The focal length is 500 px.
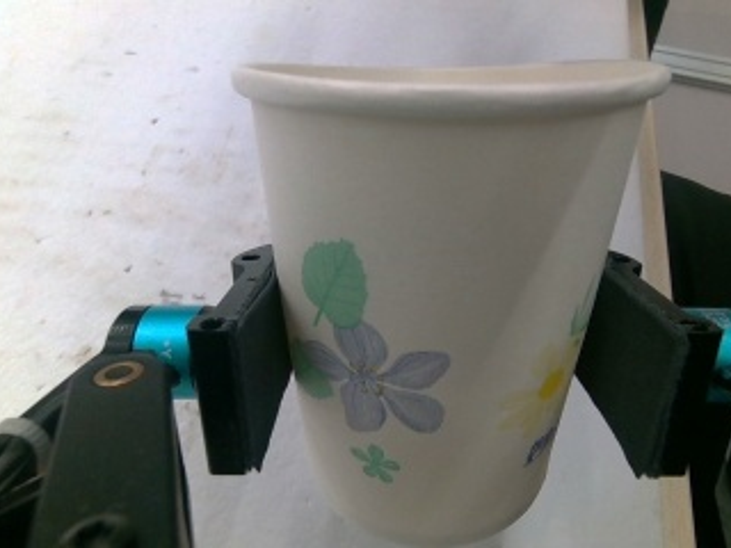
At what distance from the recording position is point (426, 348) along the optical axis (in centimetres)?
6.8

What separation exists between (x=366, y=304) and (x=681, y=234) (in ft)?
0.94

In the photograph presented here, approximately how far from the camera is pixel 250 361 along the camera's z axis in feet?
0.26

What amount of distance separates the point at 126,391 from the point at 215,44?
20.8cm

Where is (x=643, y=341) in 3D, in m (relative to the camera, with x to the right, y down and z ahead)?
(0.042, 0.010, 0.073)

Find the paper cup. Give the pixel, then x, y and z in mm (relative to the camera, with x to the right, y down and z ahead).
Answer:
[439,300], at (10, 3, 64)

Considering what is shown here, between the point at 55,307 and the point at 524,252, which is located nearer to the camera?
the point at 524,252

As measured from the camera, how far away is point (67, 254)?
0.18m

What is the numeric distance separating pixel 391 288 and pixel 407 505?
0.140ft

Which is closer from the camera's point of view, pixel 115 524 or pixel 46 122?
pixel 115 524

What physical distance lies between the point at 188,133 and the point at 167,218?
0.04 m

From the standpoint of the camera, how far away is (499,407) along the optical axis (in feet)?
0.24

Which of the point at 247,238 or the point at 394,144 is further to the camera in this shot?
the point at 247,238

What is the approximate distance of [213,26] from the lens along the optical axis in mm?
235

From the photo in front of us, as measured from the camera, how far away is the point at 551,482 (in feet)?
0.47

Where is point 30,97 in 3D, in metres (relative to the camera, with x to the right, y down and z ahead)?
(-0.144, -0.076, 0.218)

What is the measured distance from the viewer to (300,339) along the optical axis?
0.271 ft

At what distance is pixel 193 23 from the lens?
236mm
